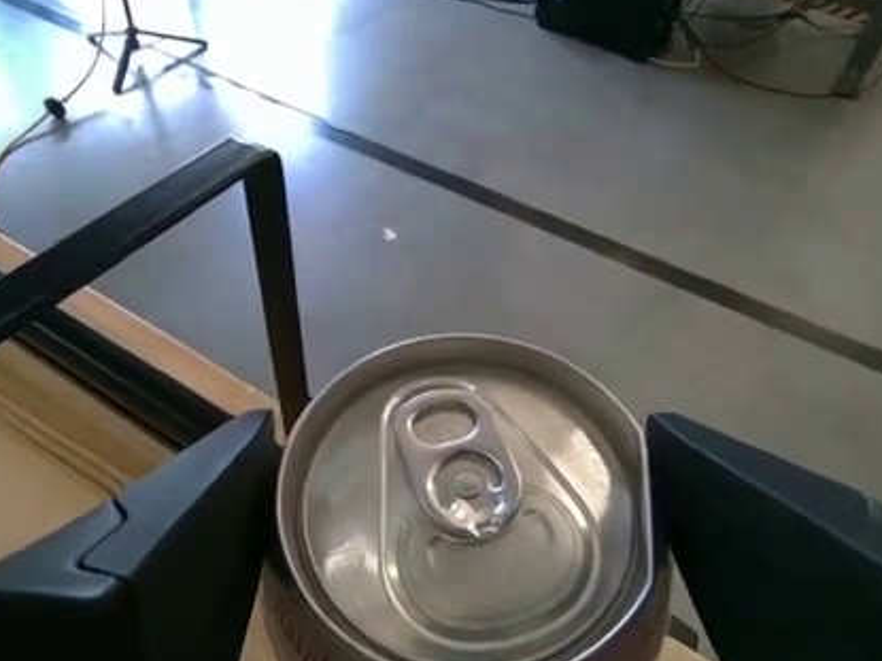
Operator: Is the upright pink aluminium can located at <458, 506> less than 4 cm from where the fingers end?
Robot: Yes
